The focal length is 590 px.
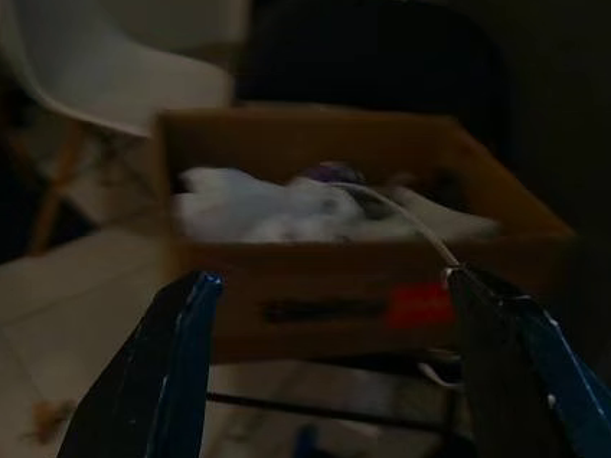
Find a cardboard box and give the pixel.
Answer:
[359, 248]

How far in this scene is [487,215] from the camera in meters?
0.760

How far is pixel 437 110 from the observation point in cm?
88.7

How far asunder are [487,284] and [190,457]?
5.4 cm

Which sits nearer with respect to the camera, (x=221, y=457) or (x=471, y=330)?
(x=471, y=330)

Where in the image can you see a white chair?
(69, 54)

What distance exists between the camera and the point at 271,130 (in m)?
0.803

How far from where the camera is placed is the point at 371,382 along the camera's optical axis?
1.000 m

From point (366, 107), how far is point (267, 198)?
0.316m

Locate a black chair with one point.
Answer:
(365, 48)

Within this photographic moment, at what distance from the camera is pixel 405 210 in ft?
2.389

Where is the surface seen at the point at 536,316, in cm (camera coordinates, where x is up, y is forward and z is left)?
(-1.2, 8.5, -3.3)

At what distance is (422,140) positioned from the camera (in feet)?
2.764

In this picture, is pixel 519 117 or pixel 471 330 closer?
pixel 471 330

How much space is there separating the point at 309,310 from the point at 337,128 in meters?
0.294

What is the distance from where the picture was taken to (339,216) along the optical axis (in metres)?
0.684

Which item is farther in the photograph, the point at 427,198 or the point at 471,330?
the point at 427,198

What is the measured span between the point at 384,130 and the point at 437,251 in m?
0.259

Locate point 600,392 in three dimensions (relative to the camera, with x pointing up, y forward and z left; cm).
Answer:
(-2.1, 7.5, -3.7)

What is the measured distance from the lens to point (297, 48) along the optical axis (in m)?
0.898
